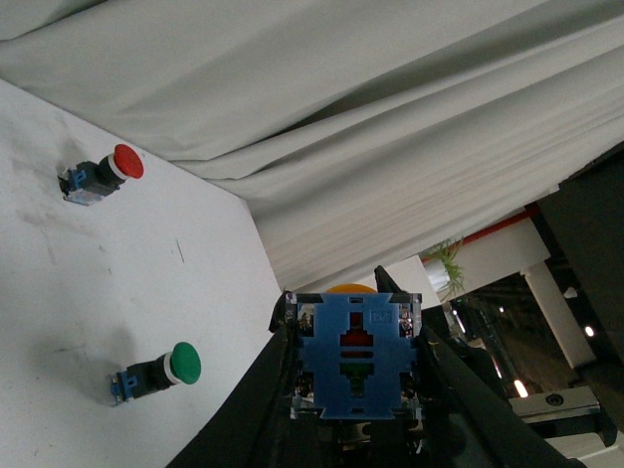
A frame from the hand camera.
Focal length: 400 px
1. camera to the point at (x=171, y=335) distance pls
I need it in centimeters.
Roughly 46.7 cm from the viewpoint.
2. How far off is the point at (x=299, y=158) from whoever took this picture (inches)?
Roughly 29.8 in from the viewpoint.
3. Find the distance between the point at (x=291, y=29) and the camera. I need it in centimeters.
Estimated at 43.7 cm.
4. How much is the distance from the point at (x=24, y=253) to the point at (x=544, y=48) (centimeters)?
Best guess: 74.0 cm.
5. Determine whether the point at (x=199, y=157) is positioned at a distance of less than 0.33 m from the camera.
No
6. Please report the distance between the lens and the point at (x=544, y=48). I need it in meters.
0.622 m from the camera.
